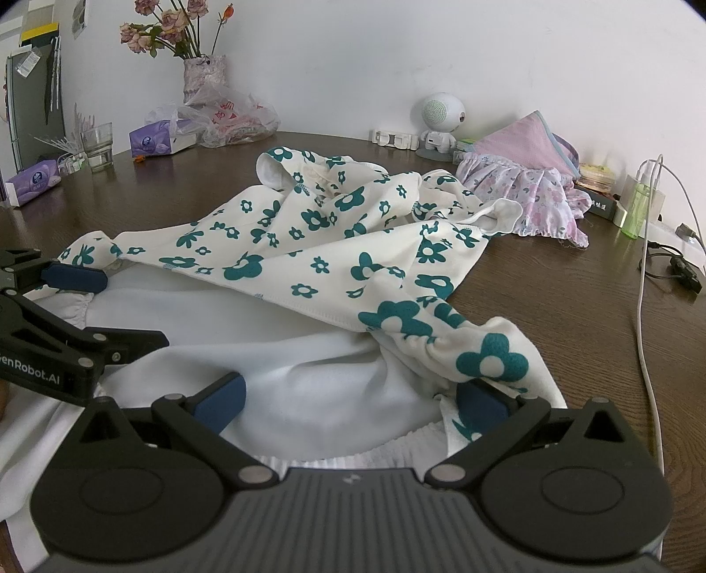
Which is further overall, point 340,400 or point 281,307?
point 281,307

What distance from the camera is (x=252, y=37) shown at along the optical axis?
638mm

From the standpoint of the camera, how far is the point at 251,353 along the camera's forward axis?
157 mm

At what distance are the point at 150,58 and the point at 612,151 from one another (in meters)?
1.420

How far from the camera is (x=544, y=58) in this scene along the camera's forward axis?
0.411 meters

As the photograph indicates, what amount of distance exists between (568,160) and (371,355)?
0.509 metres

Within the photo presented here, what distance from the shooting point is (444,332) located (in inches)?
5.49

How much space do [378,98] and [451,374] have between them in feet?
2.231

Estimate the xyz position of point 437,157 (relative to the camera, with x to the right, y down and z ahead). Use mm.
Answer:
(149, -277, 573)

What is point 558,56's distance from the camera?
395 mm

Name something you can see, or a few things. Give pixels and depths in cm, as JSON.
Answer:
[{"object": "pink clothes", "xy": [524, 176], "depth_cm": 33.8}]

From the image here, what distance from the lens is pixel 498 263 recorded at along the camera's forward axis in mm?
283

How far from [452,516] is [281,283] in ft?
0.533

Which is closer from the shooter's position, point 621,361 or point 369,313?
point 369,313

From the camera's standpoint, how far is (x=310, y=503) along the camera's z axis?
0.152 feet

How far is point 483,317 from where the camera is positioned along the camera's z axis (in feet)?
0.734

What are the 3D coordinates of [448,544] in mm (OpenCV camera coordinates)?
(13, 35, 36)

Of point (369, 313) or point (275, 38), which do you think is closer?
point (369, 313)
